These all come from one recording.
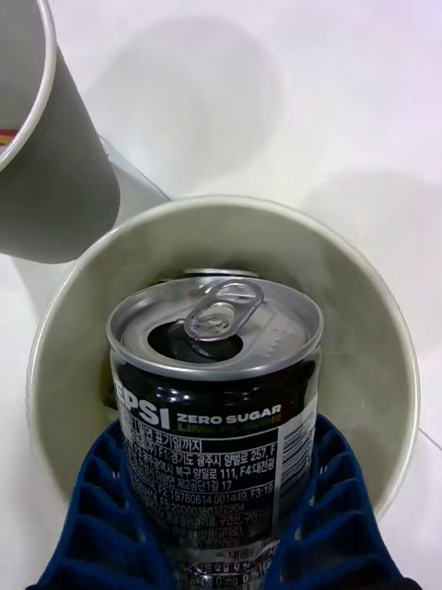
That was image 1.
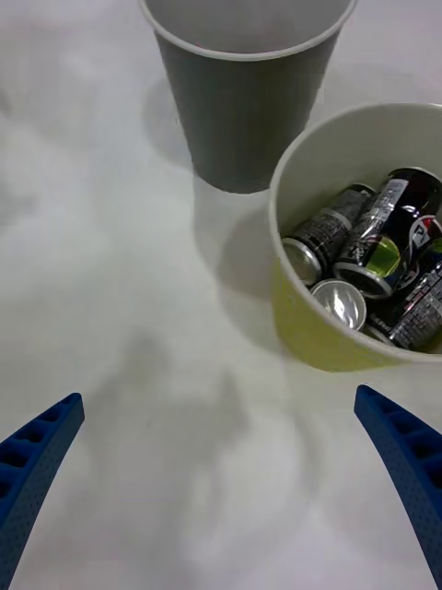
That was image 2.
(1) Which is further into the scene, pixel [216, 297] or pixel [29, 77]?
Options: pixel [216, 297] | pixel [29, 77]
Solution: pixel [29, 77]
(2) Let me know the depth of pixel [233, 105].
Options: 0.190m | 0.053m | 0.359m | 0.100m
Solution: 0.359m
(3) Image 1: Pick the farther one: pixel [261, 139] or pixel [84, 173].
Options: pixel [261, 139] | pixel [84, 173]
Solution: pixel [261, 139]
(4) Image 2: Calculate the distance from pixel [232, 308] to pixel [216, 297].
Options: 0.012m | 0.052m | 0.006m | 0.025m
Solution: 0.025m
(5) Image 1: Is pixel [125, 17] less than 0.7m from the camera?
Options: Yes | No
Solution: Yes
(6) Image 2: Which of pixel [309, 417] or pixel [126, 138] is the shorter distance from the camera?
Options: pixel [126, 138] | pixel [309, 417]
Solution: pixel [309, 417]
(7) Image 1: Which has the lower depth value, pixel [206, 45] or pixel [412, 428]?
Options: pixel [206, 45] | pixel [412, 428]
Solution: pixel [412, 428]
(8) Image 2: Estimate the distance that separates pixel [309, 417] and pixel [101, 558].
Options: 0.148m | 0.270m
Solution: 0.270m
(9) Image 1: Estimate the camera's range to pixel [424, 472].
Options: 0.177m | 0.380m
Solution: 0.380m
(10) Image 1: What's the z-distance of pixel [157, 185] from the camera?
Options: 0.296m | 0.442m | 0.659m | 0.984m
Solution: 0.442m
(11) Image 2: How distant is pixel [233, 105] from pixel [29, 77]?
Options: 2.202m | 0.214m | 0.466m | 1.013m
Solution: 0.466m
